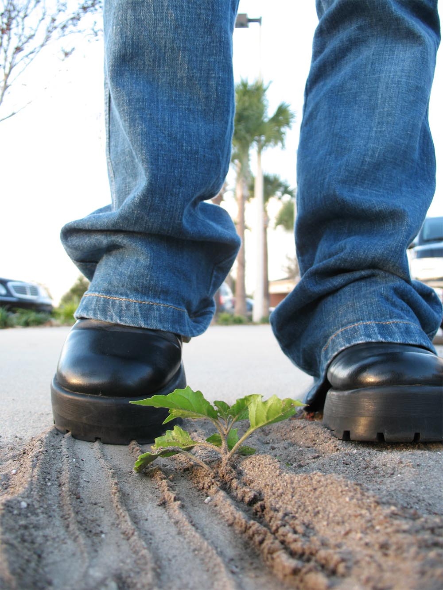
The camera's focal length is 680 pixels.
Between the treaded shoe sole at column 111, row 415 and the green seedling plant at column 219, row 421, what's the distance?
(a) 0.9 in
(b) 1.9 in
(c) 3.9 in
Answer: c
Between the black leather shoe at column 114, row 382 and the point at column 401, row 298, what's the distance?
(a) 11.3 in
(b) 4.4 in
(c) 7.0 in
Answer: a
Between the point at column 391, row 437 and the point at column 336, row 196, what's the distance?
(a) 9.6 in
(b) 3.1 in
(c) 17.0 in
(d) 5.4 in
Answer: a
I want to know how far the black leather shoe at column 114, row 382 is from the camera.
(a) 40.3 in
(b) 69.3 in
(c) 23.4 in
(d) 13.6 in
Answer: c
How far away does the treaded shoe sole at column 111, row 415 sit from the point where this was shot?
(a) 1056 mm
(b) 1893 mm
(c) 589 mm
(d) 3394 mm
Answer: c
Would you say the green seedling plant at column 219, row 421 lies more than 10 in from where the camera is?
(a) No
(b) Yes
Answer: b
